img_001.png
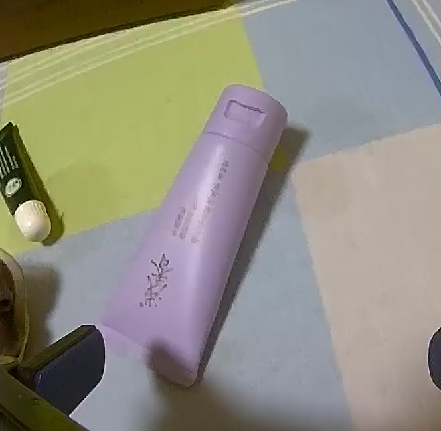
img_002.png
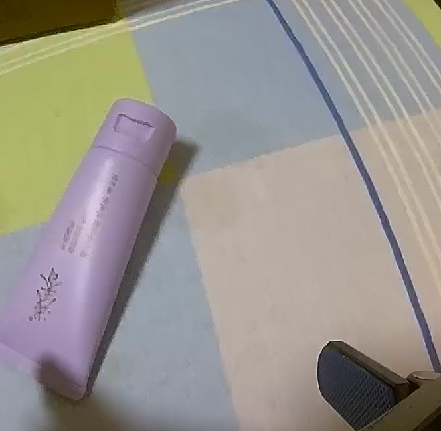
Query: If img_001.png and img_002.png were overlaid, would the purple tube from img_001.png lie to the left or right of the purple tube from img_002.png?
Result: right
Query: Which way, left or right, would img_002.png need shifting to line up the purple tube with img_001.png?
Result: right
